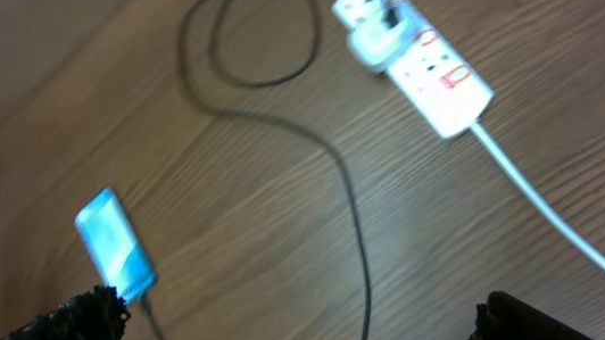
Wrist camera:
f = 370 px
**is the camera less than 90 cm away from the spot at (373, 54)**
yes

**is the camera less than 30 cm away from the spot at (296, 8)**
no

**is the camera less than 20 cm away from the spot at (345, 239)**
no

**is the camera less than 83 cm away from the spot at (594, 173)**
yes

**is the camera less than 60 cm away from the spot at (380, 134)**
yes

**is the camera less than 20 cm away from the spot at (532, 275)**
no

